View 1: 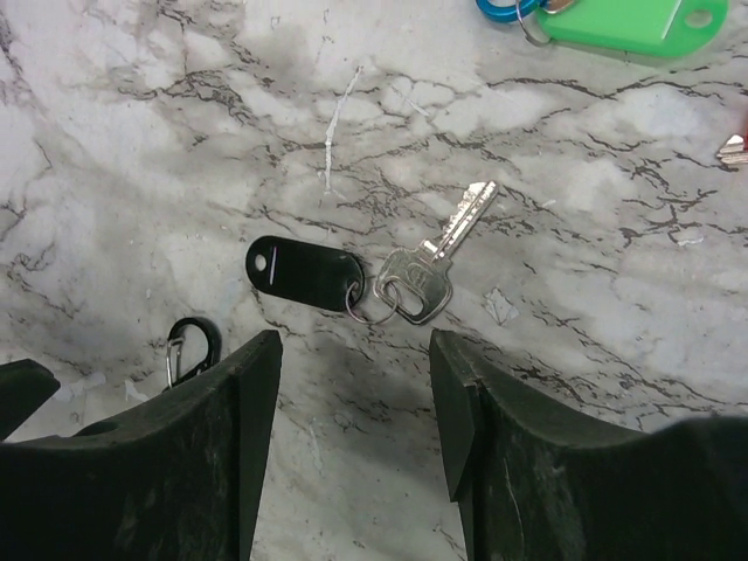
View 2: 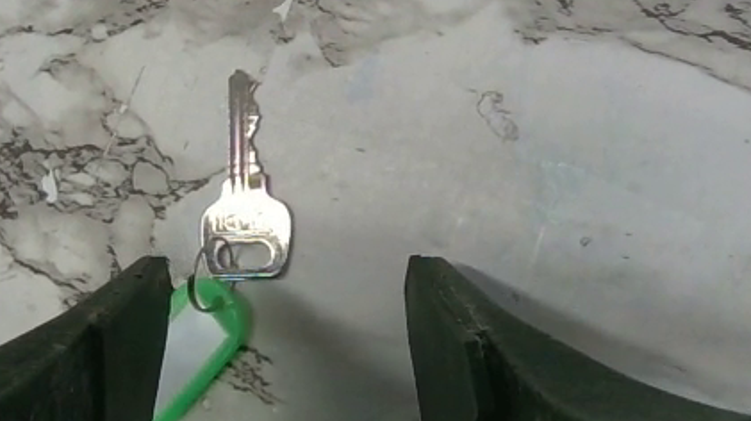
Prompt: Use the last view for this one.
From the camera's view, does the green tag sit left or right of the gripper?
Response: left

